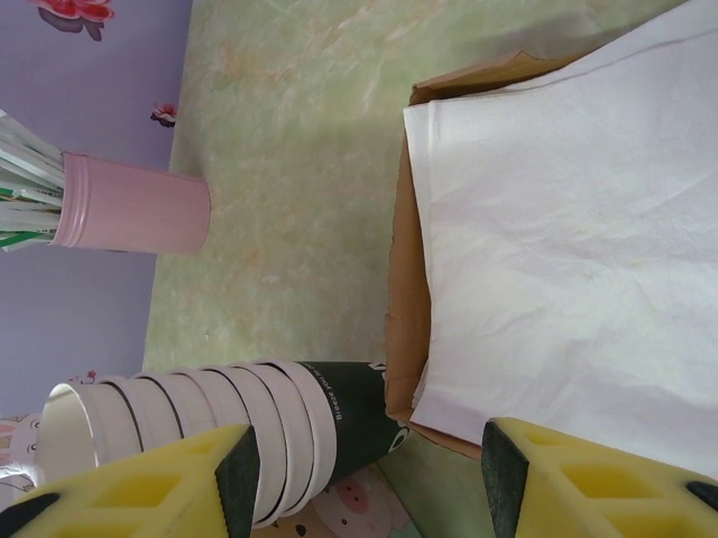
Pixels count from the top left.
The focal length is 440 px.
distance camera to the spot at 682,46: 18.7 cm
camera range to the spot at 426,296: 27.7 cm
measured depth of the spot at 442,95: 26.4 cm
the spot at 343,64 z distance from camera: 39.1 cm
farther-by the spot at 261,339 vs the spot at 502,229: 21.1 cm
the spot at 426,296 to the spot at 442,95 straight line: 12.3 cm
